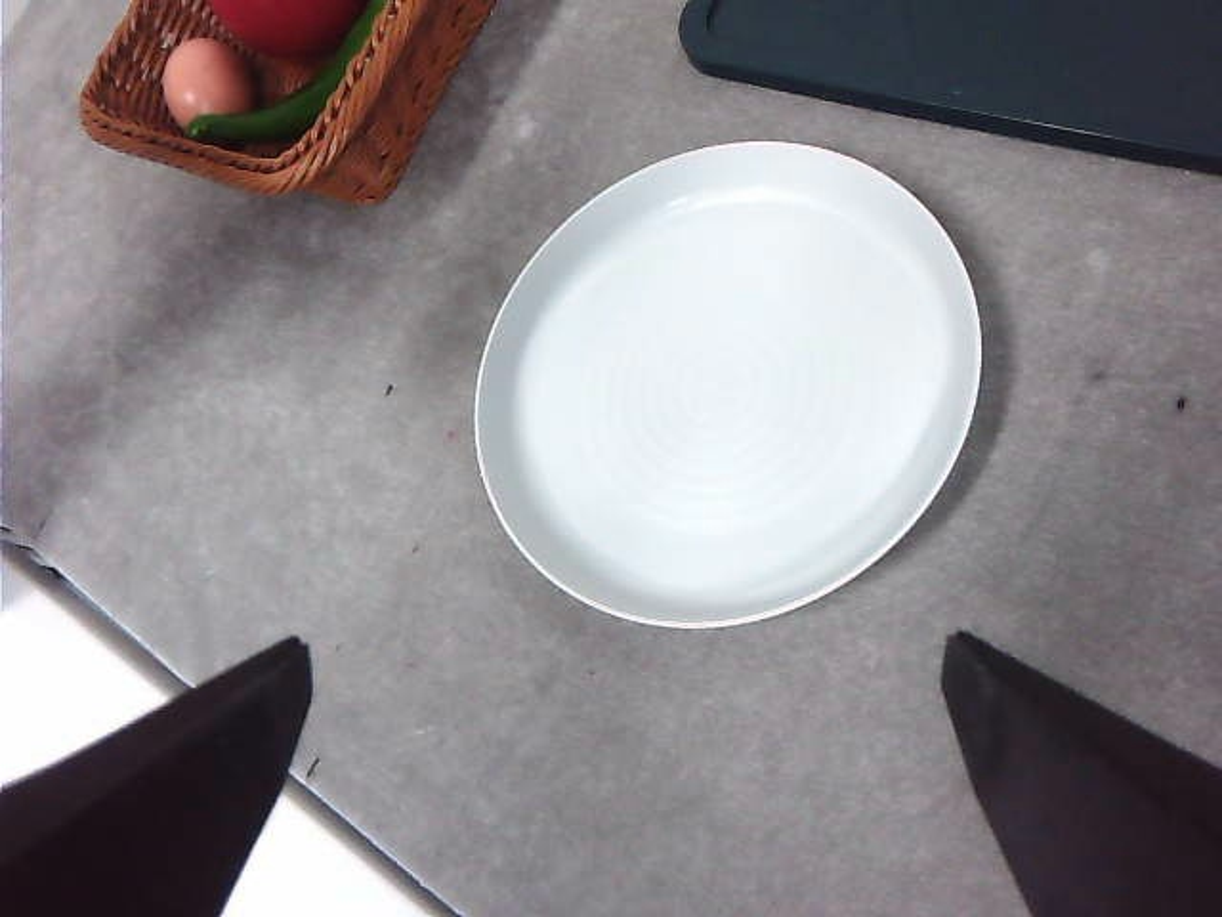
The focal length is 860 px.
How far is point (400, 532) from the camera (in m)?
0.360
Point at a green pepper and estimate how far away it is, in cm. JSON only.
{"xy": [296, 106], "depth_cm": 40.8}
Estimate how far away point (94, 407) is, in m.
0.460
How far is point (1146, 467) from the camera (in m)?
0.261
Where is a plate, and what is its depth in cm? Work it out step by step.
Location: (724, 383)
Edge pixels: (540, 573), (915, 197)
Size in the image = √((915 − 540)² + (573 − 197)²) = 531 px
Physical size ≈ 18.6 cm
Depth = focal length × physical size ÷ size in the image = 860 × 18.6 ÷ 531 = 30.1 cm
